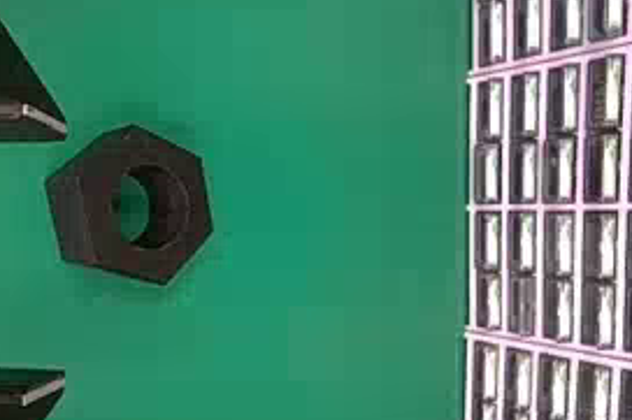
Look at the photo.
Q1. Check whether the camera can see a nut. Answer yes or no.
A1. yes

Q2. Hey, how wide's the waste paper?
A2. I can't spot any waste paper.

